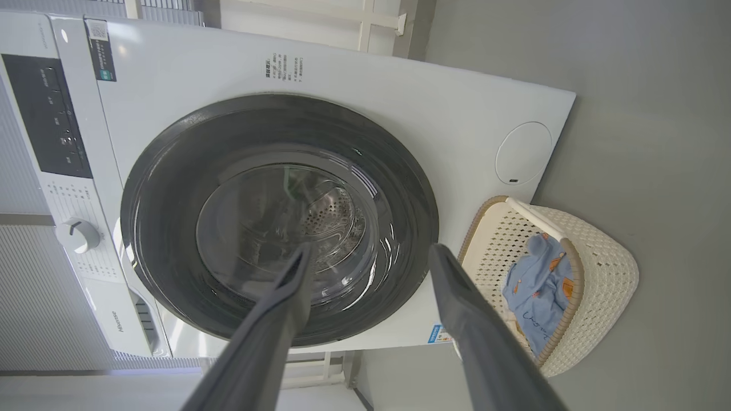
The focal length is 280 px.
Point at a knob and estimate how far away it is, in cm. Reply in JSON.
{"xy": [77, 235], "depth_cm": 39.5}
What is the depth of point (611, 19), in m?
0.416
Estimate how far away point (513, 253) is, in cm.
54.4
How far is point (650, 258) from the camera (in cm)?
35.8
